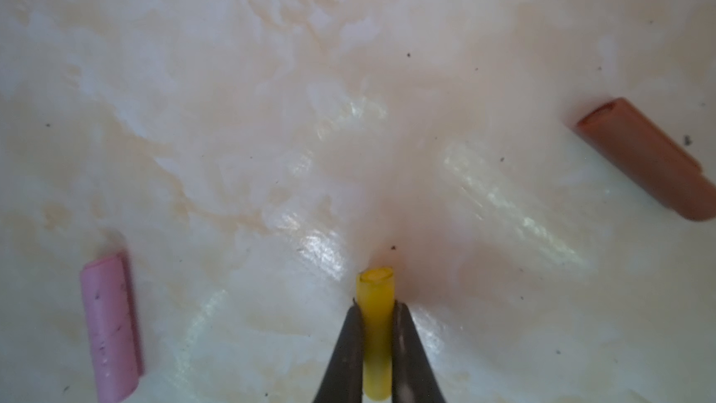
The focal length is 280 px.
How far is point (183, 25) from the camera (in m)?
0.099
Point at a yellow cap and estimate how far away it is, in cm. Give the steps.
Pixel: (377, 289)
Edges: (375, 268), (375, 400)
Span in pixels = 400 - 268 = 132 px
Physical span ≈ 4.4 cm
Depth = focal length · physical span / span in pixels = 280 · 4.4 / 132 = 9.3 cm
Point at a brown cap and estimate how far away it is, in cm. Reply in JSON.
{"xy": [651, 159], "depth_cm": 7.9}
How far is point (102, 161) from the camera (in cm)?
11.1
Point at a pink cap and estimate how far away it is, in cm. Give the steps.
Pixel: (109, 328)
Edges: (102, 256), (123, 400)
Span in pixels = √((123 - 102)² + (400 - 256)²) = 146 px
Physical span ≈ 5.9 cm
Depth = focal length · physical span / span in pixels = 280 · 5.9 / 146 = 11.3 cm
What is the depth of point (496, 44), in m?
0.087
